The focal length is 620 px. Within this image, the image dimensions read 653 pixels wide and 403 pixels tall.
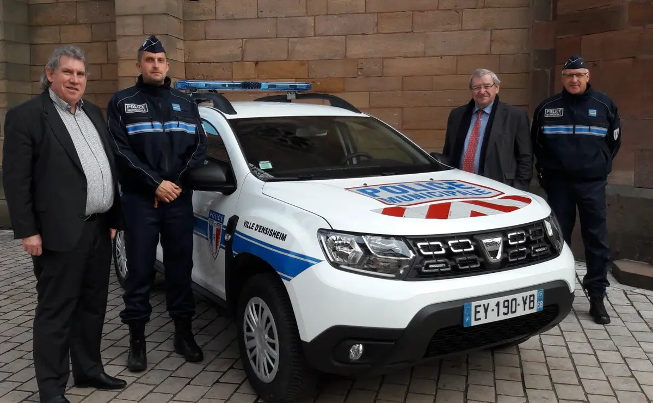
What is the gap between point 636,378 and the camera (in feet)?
12.7

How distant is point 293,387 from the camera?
126 inches

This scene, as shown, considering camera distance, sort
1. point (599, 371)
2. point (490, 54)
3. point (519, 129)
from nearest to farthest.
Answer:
point (599, 371)
point (519, 129)
point (490, 54)

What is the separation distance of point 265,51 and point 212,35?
0.84 m

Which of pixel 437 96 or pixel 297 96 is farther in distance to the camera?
pixel 437 96

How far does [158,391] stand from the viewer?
3.67 metres

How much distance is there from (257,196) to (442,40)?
548cm

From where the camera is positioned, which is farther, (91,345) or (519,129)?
(519,129)

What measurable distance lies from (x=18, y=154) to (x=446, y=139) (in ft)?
11.2

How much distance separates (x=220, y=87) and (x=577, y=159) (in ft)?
9.64

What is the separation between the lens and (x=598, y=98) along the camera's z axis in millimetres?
4879

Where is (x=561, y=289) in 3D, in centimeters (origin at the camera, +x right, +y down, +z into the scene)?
(127, 48, 337)

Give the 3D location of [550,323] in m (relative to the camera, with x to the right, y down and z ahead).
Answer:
(1.23, 0.67, 3.41)

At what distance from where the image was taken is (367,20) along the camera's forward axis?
8461 mm

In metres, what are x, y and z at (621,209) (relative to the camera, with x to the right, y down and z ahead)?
(3.11, 0.08, 6.54)

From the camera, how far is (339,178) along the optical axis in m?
3.88

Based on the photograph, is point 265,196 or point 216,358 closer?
point 265,196

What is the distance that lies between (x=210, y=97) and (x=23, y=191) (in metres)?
1.78

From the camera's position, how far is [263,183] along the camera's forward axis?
367cm

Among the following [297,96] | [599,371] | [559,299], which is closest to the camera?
[559,299]

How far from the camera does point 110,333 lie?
4.71 meters

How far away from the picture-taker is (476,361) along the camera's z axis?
13.4 ft

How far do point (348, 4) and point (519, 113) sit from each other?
167 inches
